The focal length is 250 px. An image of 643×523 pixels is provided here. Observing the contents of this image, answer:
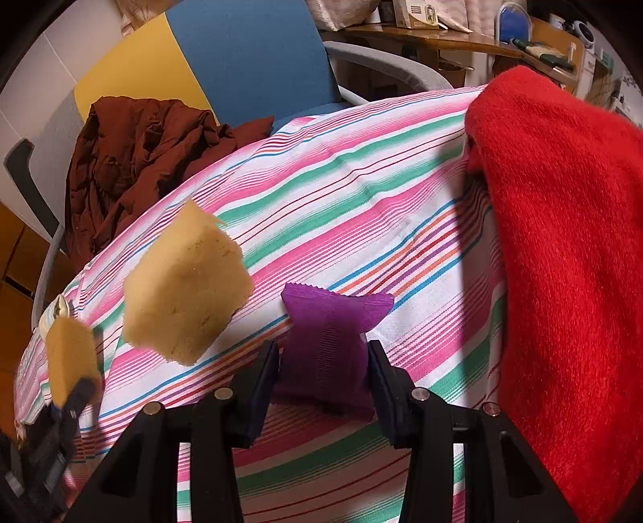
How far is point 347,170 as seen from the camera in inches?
7.14

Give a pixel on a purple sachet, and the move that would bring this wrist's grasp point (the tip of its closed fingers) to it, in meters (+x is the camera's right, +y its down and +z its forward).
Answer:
[328, 346], offset (0.002, -0.008, -0.024)

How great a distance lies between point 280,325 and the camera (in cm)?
14.1

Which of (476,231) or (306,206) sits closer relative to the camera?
(476,231)

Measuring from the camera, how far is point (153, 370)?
14.4 centimetres

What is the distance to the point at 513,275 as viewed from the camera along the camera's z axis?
0.083 m

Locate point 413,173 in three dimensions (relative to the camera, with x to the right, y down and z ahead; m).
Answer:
(0.071, -0.082, 0.167)

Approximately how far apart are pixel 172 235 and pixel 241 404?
99 millimetres

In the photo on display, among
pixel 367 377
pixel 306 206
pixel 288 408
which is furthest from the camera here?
pixel 306 206

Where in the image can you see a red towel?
(563, 262)

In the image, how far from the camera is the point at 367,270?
141mm

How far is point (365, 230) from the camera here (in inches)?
6.07

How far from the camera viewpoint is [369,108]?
22.4cm

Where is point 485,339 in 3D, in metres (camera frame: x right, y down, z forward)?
(0.088, 0.031, 0.108)

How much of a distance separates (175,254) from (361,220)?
0.376 feet

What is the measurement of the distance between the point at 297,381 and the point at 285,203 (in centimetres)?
13.0

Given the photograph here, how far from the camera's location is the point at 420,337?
116 mm

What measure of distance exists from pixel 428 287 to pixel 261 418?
0.335ft

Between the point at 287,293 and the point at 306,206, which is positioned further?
the point at 306,206
